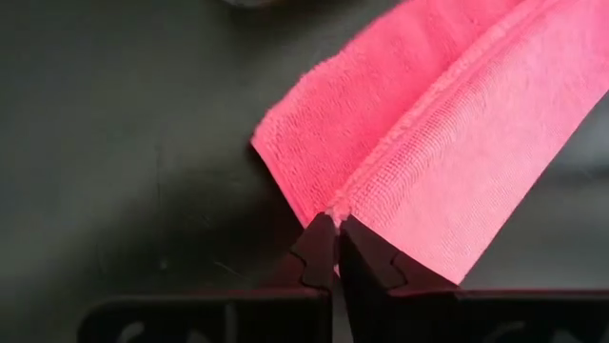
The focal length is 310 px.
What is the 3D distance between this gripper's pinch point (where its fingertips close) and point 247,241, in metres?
0.067

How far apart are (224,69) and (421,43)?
0.122 meters

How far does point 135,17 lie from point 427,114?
0.521 feet

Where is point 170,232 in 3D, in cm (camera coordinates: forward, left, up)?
(14.7, 6.5, -2.8)

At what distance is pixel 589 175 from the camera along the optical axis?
26.5 cm

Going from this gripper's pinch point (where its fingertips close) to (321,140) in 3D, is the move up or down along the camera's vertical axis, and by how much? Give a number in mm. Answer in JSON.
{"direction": "up", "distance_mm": 38}

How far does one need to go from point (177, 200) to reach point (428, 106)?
0.477 feet

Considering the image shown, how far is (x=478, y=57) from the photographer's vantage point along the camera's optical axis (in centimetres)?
19.1

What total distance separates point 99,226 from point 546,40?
11.43 inches

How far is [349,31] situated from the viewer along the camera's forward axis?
186 mm

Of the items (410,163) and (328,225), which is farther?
(410,163)

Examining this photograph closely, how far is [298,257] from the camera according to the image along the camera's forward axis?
7.1cm

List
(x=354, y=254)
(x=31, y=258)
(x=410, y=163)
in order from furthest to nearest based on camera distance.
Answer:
(x=410, y=163) → (x=31, y=258) → (x=354, y=254)

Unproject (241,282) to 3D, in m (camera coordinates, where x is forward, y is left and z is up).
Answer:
(0.158, 0.034, -0.055)

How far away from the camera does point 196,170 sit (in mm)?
153

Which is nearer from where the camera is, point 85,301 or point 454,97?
point 85,301

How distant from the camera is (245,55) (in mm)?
164

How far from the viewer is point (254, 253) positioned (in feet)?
0.529

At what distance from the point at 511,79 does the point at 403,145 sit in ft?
0.315

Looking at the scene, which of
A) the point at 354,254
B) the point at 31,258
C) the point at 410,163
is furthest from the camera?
the point at 410,163

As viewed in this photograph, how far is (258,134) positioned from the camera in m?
0.163

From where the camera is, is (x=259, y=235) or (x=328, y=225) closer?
(x=328, y=225)

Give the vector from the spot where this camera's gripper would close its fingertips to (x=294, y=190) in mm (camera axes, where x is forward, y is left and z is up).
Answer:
(57, 17, 11)

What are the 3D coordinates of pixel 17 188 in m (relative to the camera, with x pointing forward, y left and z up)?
(0.127, 0.120, -0.006)

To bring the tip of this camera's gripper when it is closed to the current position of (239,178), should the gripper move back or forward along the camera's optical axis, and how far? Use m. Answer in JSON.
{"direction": "forward", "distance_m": 0.051}

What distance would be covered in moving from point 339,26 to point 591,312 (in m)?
0.183

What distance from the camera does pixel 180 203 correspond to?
14.9 cm
